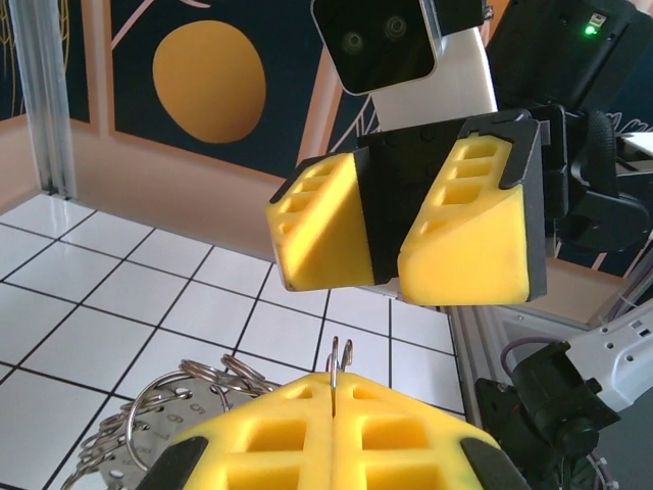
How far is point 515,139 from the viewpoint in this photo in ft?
0.404

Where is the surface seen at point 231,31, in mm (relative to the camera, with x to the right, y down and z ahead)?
(-133, -307, 570)

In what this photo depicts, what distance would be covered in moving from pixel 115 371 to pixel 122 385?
2.1 cm

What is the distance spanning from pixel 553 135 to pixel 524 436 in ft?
1.284

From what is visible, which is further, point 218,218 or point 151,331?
point 218,218

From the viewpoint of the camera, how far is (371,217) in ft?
0.566

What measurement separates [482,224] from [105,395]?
43.4cm

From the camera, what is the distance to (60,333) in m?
0.454

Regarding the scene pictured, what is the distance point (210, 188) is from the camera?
0.701 metres

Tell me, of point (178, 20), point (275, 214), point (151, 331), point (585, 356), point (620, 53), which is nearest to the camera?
point (275, 214)

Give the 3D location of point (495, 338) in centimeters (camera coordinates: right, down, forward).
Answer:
(27.4, 14.6, 64.3)

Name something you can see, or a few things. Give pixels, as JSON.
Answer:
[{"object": "flat silvery plate", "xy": [143, 424]}, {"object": "keyring", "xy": [340, 357]}]

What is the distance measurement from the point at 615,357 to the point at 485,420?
0.184 m

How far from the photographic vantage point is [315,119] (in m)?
0.622

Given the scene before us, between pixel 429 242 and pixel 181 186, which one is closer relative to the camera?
pixel 429 242

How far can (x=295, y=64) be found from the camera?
58.3cm

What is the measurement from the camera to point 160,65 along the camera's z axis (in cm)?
60.7

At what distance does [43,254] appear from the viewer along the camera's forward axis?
1.790 ft
